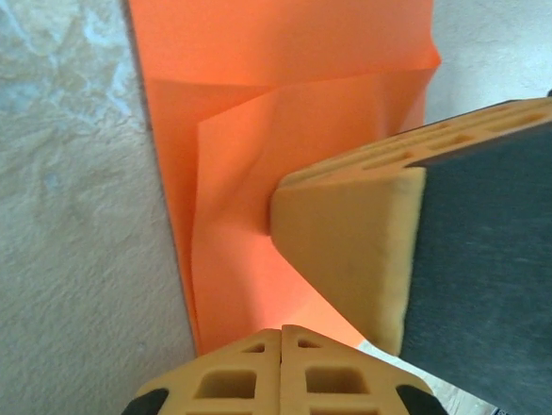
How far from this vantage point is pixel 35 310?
0.206 ft

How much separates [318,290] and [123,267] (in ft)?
0.13

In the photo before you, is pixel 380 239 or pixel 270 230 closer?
pixel 380 239

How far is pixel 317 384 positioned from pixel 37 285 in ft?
0.18

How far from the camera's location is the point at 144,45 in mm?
63

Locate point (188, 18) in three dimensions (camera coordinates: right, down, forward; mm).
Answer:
(-16, -35, 67)

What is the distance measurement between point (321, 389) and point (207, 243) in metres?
0.04

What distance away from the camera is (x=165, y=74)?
0.07 m

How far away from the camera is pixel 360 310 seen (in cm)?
7.0

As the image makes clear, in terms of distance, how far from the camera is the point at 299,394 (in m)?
0.06

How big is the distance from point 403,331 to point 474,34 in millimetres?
127

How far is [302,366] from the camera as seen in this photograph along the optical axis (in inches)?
2.78

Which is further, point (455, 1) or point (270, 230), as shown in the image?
point (455, 1)

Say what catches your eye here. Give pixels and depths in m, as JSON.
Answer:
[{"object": "paper", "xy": [262, 98], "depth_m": 0.082}]

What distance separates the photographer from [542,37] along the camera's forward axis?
187mm

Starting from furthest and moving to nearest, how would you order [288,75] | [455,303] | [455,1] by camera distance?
[455,1], [288,75], [455,303]

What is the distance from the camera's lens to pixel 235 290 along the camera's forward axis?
9.2cm

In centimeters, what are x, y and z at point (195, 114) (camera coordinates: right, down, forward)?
(-1.6, -1.8, 7.3)
